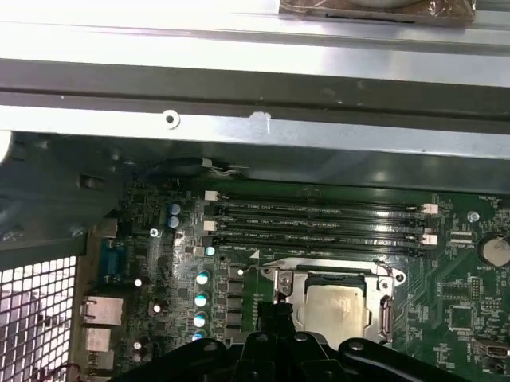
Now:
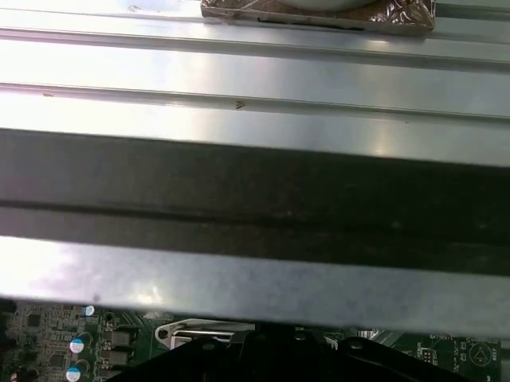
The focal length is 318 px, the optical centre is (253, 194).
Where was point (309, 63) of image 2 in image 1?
[368, 51]
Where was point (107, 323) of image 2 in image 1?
[221, 262]
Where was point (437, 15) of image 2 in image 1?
[477, 9]
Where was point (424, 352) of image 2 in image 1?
[473, 279]
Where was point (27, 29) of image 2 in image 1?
[130, 26]
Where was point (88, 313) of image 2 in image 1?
[205, 255]
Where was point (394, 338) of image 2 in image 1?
[449, 270]
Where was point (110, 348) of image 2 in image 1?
[225, 282]
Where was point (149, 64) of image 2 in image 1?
[234, 53]
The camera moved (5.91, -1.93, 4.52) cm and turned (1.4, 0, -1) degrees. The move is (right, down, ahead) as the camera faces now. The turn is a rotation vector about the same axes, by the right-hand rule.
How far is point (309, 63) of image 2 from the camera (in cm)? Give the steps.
Match in image 1: (368, 51)
Lens distortion: small
Corrected for the turn = (368, 51) rotated by (-1.4, 0, 1) degrees = (369, 62)
Shift in x = 369 - 309 = 60 px
Pixels from centre = 369 - 253 = 116 px
Depth = (focal length · move right - pixels from centre · move ahead) / shift = (318 · 5.91 - 116 · 4.52) / 60 = (1879.38 - 524.32) / 60 = 1355.06 / 60 = 22.6 cm
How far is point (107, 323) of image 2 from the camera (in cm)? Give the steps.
Match in image 1: (221, 262)
Lens distortion: small
Corrected for the turn = (221, 262) rotated by (-1.4, 0, 1) degrees = (220, 270)
Shift in x = 220 - 107 = 113 px
Pixels from centre = 220 - 253 = -33 px
Depth = (focal length · move right - pixels from centre · move ahead) / shift = (318 · 5.91 - (-33) · 4.52) / 113 = (1879.38 - (-149.16)) / 113 = 2028.54 / 113 = 18.0 cm
